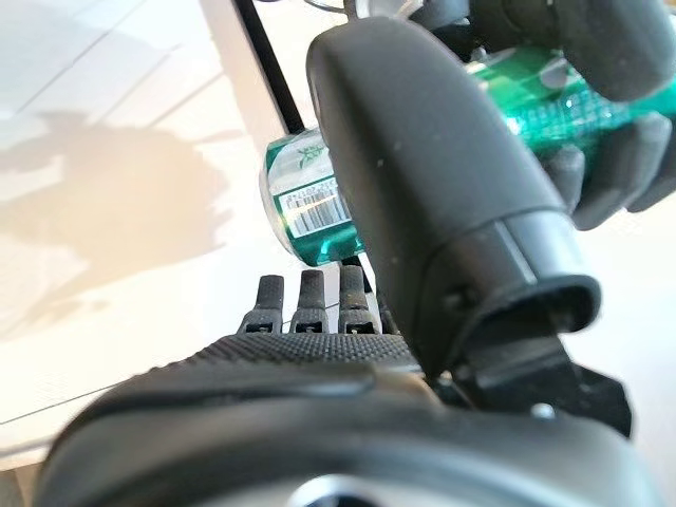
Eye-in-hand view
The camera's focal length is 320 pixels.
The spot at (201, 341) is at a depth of 36 cm.
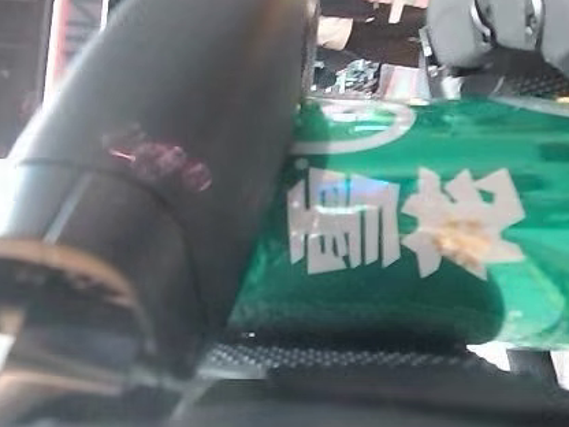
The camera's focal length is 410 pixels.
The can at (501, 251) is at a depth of 7 cm.
